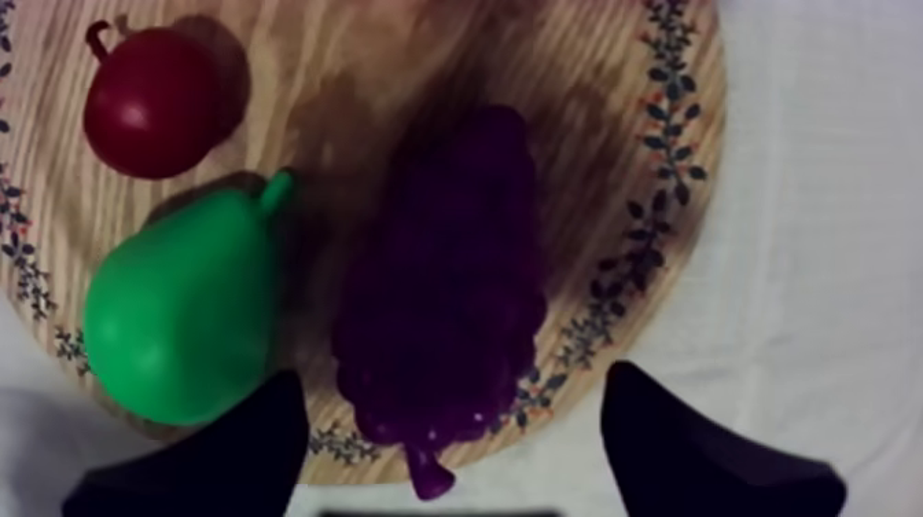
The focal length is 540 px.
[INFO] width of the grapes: 5.7cm
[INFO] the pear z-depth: 13.2cm
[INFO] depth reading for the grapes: 14.8cm
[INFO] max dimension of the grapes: 10.2cm
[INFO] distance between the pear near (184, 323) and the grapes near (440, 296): 7.3cm
